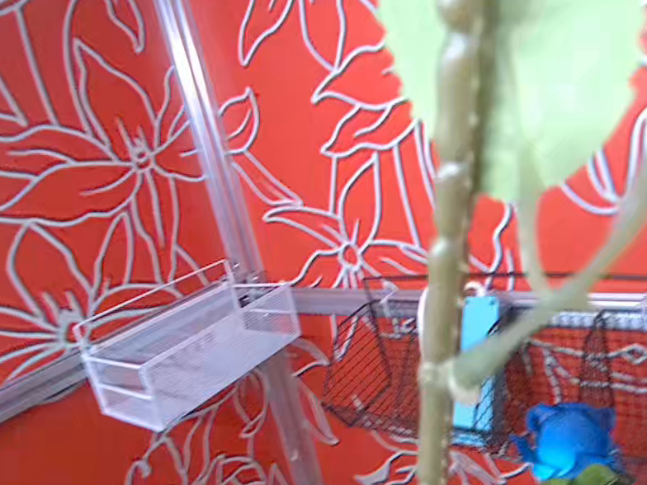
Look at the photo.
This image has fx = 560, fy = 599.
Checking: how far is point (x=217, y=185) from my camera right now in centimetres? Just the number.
96

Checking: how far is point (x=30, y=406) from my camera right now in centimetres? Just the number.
74

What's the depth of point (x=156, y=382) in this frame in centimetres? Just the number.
72

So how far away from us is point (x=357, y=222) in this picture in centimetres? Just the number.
82

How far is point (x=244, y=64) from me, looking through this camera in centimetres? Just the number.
87

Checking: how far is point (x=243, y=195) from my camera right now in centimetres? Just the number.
97

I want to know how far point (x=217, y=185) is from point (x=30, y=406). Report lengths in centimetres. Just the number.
40

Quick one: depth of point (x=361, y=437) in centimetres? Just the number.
96

